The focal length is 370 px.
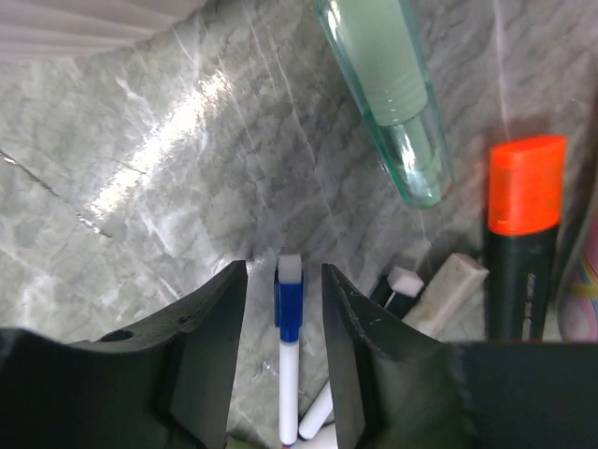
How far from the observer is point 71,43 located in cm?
12.2

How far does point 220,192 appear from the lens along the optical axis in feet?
0.475

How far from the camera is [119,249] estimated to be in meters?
0.154

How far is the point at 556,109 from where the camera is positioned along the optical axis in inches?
5.32

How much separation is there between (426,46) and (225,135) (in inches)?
3.05

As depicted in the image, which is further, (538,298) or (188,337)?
(538,298)

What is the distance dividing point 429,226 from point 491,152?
37 mm

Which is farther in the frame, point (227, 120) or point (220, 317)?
point (227, 120)

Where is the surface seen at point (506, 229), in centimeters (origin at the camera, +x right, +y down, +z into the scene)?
(8.0, 0.1, 13.9)

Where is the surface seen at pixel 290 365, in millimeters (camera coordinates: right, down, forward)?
(-4, 65, 171)

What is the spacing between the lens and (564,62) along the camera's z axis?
0.421 feet

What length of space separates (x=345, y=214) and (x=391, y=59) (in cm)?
6.0

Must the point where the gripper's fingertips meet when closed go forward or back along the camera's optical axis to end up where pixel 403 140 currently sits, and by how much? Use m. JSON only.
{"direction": "back", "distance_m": 0.023}

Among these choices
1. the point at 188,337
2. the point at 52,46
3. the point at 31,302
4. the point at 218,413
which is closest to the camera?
the point at 188,337

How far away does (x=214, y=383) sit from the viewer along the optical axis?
0.093 metres

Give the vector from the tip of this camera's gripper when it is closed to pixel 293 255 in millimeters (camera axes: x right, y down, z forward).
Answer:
(4, -5, 7)

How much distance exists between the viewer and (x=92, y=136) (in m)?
0.135

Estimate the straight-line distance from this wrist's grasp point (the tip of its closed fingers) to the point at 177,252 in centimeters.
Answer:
4.6

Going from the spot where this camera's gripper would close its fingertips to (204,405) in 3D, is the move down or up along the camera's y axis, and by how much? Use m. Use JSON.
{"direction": "down", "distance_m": 0.024}

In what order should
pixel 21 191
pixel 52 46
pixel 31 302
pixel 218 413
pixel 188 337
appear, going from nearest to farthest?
pixel 188 337
pixel 218 413
pixel 52 46
pixel 21 191
pixel 31 302

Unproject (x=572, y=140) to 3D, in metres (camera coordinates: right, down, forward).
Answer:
(0.106, -0.033, 0.140)

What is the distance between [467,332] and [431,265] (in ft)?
0.147

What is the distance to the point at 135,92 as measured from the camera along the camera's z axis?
129mm

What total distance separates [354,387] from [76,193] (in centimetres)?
13.4

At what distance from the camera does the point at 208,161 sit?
140 mm

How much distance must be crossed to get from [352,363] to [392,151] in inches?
3.40

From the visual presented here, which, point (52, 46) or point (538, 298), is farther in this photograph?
point (538, 298)
